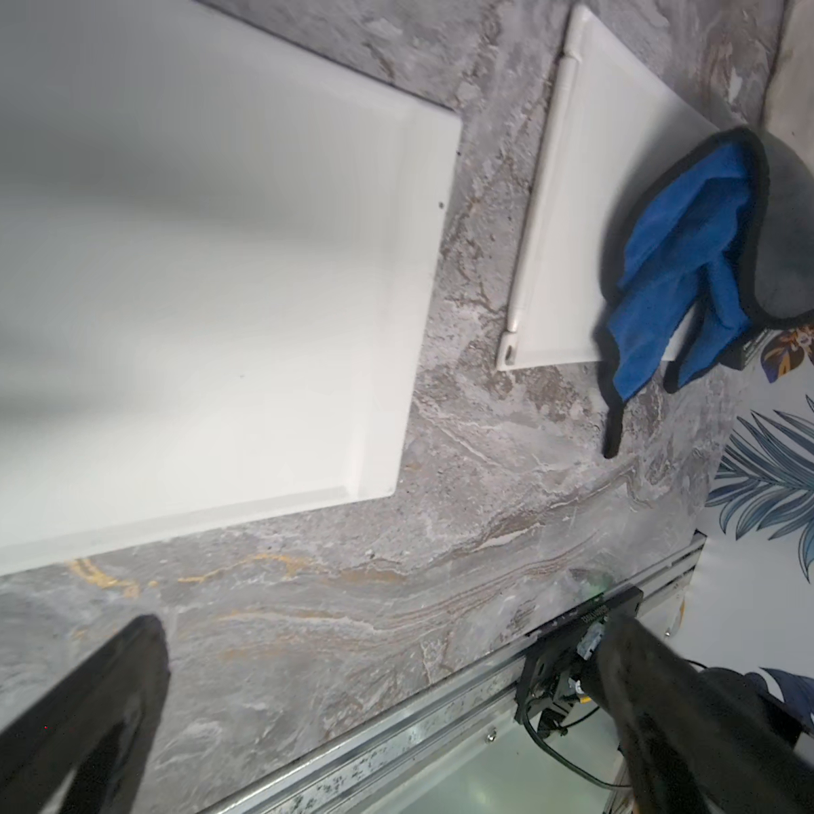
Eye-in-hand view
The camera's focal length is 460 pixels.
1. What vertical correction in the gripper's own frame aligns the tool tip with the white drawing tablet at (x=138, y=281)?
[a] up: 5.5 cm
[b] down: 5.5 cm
a
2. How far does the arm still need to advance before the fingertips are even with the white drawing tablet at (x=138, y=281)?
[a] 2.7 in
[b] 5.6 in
a
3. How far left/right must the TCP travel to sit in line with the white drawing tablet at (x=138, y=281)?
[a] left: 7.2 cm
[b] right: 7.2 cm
a
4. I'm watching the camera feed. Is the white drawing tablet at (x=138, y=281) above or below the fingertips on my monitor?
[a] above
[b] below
a
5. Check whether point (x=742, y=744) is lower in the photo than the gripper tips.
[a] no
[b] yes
b
